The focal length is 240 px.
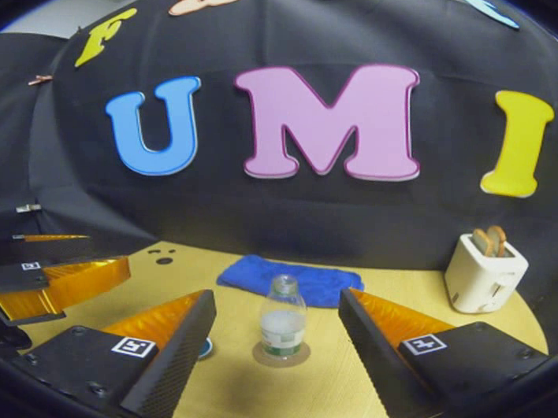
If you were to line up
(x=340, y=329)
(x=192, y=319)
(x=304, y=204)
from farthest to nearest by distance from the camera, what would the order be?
(x=304, y=204)
(x=340, y=329)
(x=192, y=319)

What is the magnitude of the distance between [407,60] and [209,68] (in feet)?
1.56

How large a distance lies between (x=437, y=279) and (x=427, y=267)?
56 mm

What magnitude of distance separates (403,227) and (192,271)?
24.16 inches

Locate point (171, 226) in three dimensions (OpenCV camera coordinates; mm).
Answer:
(-358, 63, 738)

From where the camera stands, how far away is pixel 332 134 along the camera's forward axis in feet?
1.62

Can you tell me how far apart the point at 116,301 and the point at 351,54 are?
91.1cm

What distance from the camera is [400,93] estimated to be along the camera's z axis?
400mm

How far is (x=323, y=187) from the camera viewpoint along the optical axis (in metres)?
0.56

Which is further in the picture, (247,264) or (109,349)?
(247,264)

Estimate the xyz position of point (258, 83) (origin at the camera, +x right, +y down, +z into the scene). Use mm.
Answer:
(-44, -324, 468)

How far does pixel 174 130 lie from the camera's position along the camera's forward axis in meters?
0.58

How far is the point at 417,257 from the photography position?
59.2 centimetres

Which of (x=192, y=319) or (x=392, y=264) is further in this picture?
(x=392, y=264)

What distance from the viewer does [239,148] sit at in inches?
22.28

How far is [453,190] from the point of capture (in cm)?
47.3

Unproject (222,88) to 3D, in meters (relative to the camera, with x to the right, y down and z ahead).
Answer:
(-0.135, -0.335, 0.497)

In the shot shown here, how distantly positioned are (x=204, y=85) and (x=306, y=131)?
0.30 meters

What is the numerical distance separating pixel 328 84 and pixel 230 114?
244 millimetres

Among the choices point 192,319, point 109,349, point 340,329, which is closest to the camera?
point 109,349

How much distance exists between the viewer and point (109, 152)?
0.57 metres

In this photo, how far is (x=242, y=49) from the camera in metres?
0.44

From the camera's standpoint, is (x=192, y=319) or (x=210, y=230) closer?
(x=192, y=319)
